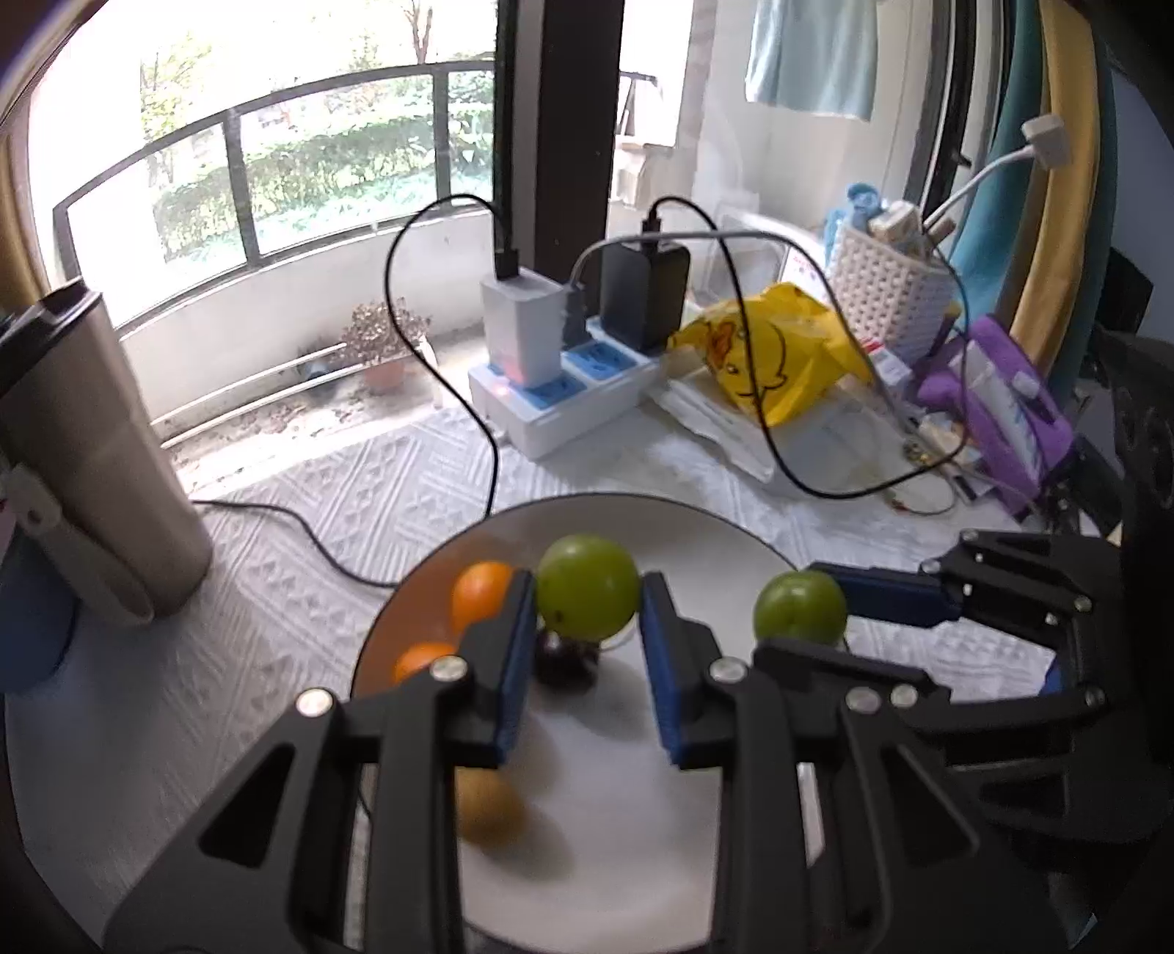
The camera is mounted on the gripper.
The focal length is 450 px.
will need to grip the green fruit at (x=588, y=581), how wide is it
Answer in cm.
2.7

Tell me how far into the scene the white plate sits, measured from the camera. Answer in cm.
11.5

So how far away from us is the green fruit at (x=588, y=581) in this picture in cm?
10.9

